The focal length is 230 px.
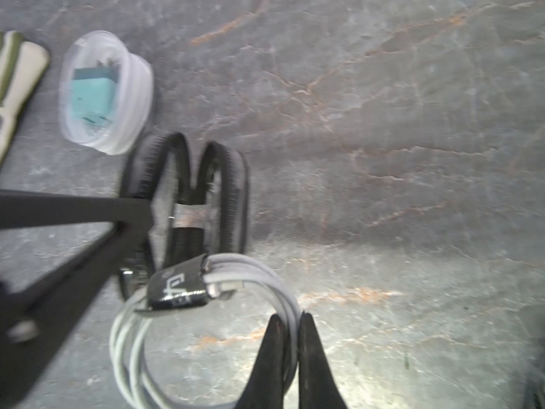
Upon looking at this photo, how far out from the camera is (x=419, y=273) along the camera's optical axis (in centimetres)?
16.0

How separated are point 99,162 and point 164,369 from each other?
0.205 m

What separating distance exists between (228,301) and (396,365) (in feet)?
0.442

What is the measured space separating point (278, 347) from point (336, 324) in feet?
0.366

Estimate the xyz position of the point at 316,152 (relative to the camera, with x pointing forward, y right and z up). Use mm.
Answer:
(190, 38, 41)

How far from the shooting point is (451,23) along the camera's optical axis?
16.8cm

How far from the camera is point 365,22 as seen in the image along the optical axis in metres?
0.187

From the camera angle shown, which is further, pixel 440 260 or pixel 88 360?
pixel 88 360

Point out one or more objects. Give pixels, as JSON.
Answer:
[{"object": "black strap", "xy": [176, 286]}, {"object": "coiled white cable", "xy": [248, 267]}]

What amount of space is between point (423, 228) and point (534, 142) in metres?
0.092

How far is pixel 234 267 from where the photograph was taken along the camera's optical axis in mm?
100

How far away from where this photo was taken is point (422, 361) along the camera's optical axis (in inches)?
6.11

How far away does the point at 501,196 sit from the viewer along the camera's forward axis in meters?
0.149

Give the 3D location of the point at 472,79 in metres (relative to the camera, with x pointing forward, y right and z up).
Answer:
(0.160, 0.151, 0.087)

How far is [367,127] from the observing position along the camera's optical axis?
0.180 metres

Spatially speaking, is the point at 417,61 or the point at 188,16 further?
the point at 188,16

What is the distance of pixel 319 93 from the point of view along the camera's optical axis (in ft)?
0.636

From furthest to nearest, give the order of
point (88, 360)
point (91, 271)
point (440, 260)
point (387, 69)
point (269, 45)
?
point (88, 360), point (269, 45), point (387, 69), point (440, 260), point (91, 271)
